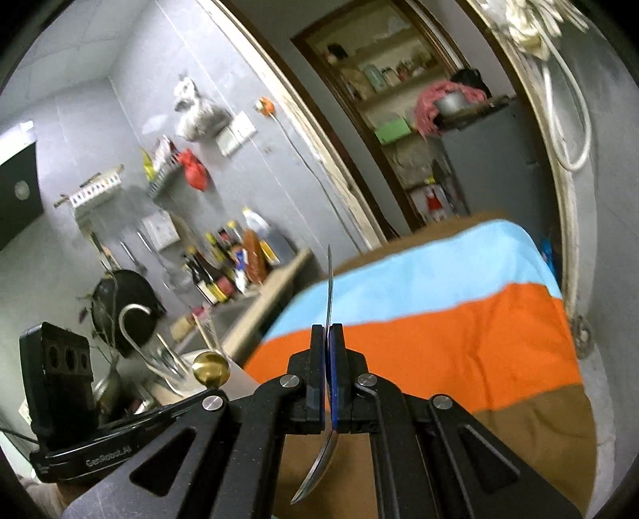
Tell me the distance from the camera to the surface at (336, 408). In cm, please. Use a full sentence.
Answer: Looking through the camera, the surface at (336, 408) is about 7.2 cm away.
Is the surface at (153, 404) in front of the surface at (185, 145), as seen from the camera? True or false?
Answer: True.
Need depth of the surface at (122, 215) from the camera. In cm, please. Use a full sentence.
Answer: The z-distance from the camera to the surface at (122, 215) is 80.2 cm.
